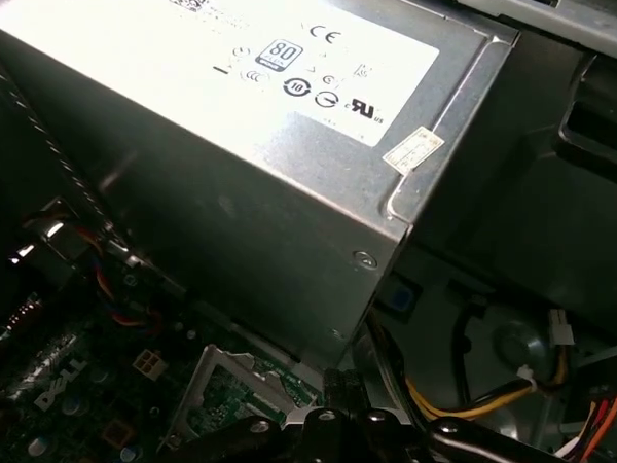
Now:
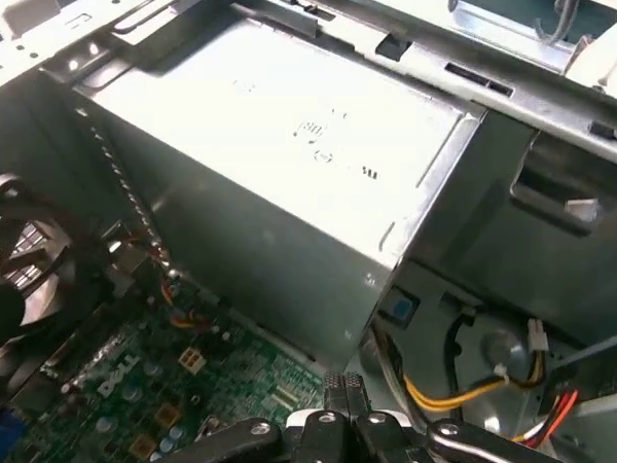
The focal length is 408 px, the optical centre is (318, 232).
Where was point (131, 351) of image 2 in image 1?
[77, 354]
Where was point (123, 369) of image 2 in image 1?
[67, 377]
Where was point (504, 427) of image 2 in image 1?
[523, 437]
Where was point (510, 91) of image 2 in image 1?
[554, 1]
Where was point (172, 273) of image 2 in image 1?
[132, 260]
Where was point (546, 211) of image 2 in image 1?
[611, 161]
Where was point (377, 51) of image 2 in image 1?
out of view
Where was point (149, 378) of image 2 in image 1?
[98, 386]
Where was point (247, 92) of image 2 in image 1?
[194, 6]
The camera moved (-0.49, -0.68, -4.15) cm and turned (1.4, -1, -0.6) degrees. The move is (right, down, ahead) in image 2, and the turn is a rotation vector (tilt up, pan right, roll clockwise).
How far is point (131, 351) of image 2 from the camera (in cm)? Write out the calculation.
In image 1: (77, 354)
Lens distortion: small
Corrected for the turn = (77, 354) rotated by (-1.4, 1, 0.6) degrees = (83, 361)
Disparity in x = 83 - 131 = -48 px
Pixels from centre = 83 - 318 = -235 px
Depth = (focal length * move right - pixels from centre * move ahead) / disparity = (408 * (-0.49) - (-235) * (-4.15)) / (-48) = (-199.92 - 975.25) / (-48) = -1175.17 / (-48) = 24.5 cm
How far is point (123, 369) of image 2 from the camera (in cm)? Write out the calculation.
In image 1: (67, 377)
Lens distortion: small
Corrected for the turn = (67, 377) rotated by (-1.4, 1, 0.6) degrees = (73, 384)
Disparity in x = 73 - 123 = -50 px
Pixels from centre = 73 - 318 = -245 px
Depth = (focal length * move right - pixels from centre * move ahead) / disparity = (408 * (-0.49) - (-245) * (-4.15)) / (-50) = (-199.92 - 1016.75) / (-50) = -1216.67 / (-50) = 24.3 cm
